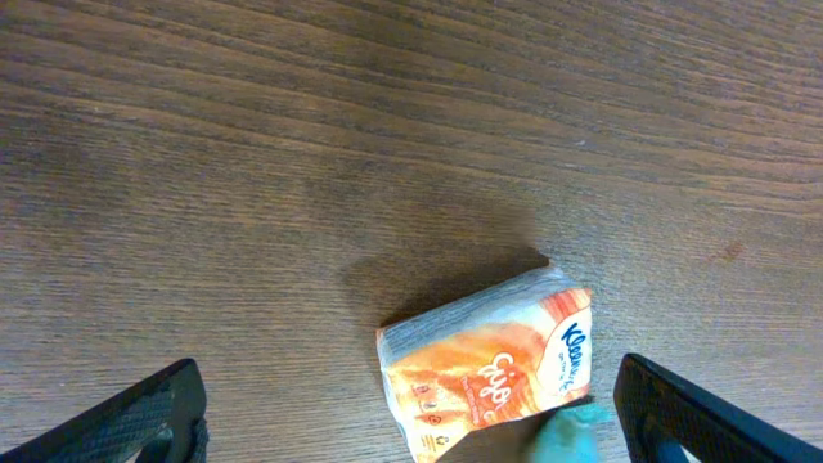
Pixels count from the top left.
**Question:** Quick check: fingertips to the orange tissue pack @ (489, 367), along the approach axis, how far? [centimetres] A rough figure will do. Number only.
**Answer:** 3

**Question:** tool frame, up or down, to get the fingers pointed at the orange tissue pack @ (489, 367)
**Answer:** down

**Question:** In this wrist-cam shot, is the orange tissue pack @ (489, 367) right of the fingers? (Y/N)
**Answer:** Y

